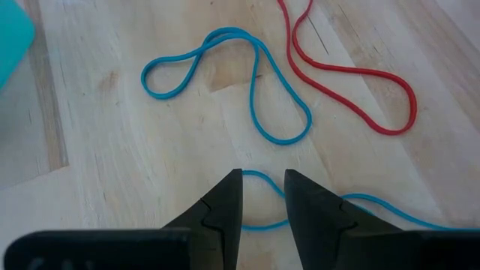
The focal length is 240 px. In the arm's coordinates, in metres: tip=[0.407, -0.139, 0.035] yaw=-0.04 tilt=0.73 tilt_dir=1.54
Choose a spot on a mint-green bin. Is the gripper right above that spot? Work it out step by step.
Mint-green bin: at (17, 29)
Going straight down, the gripper lands at: (261, 187)
Offset right in the picture ≈ -0.146 m
Offset up in the picture ≈ 0.091 m
Picture right, in the arm's axes = (cos(yaw), sin(yaw)) = (cos(-0.04), sin(-0.04)) = (0.999, -0.040)
Picture up, in the arm's axes = (-sin(yaw), cos(yaw)) = (0.040, 0.999)
Move = offset right × picture right + offset up × picture up = -0.146 × (0.999, -0.040) + 0.091 × (0.040, 0.999) = (-0.142, 0.097) m
Target = tip + move = (0.407, -0.139) + (-0.142, 0.097) = (0.265, -0.042) m
Length of the move = √((-0.142)² + 0.097²) = 0.172 m
Lined up (within 0.02 m)? 0.172 ≥ 0.02, so no
